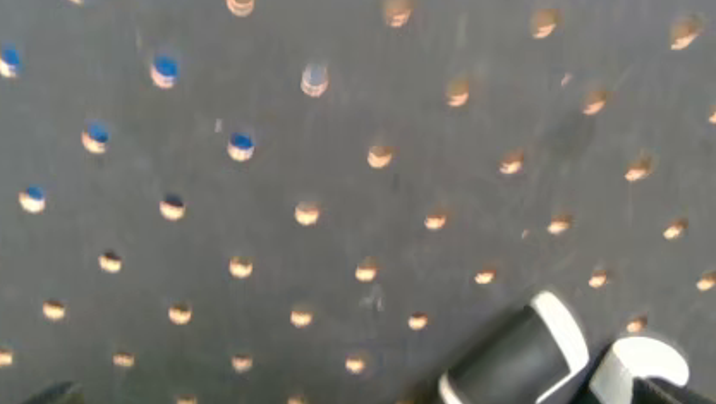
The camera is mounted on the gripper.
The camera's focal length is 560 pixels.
* **distance from camera to the point at (629, 140) (m):** 0.111
* **the point at (42, 346) camera depth (m):** 0.120
* **the point at (445, 284) camera distance (m):** 0.121
* **the point at (466, 110) depth (from camera) (m):** 0.105
* **the point at (50, 224) camera distance (m):** 0.107
* **lens-to-point at (97, 50) distance (m):** 0.094
* **the point at (50, 224)–the point at (97, 50) distance (m):** 0.037
* **camera-to-point at (339, 59) distance (m):** 0.099
